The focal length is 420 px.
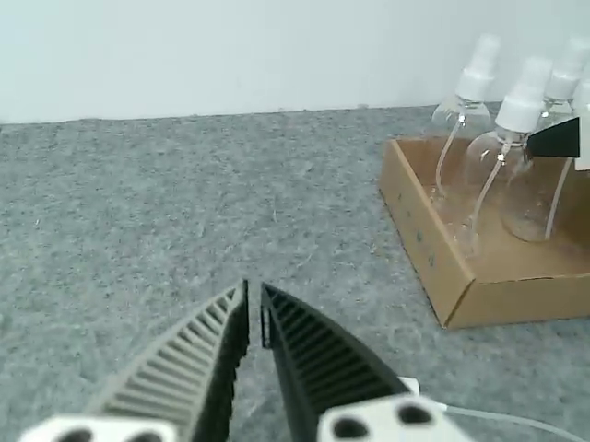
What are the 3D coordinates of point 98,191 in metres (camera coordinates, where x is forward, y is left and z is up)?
(0.386, 0.181, 0.029)

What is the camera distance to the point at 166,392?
85mm

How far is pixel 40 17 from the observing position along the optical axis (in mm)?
408

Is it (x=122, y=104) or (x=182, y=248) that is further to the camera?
(x=122, y=104)

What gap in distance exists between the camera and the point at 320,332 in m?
0.107

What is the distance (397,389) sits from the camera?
85 millimetres

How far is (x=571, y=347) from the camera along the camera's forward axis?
0.286m

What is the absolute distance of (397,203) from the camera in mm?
361

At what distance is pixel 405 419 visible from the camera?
0.076m

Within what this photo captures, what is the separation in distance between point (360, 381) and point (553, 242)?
352 mm

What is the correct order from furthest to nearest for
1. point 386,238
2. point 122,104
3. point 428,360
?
point 122,104, point 386,238, point 428,360

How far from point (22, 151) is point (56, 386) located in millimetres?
283

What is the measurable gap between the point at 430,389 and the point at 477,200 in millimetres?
145

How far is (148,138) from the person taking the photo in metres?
0.455

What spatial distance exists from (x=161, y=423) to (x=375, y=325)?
0.235m

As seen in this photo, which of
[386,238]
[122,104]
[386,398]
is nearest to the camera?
[386,398]

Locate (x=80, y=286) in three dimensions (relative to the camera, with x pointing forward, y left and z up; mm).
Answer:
(306, 156, -46)

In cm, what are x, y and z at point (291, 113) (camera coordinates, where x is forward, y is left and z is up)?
(51.7, 0.2, 13.7)

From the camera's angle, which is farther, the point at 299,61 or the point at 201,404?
the point at 299,61

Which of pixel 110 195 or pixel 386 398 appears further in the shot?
pixel 110 195

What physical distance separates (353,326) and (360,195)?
151mm

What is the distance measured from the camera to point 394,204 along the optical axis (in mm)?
369

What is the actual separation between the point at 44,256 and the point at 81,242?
0.028 m
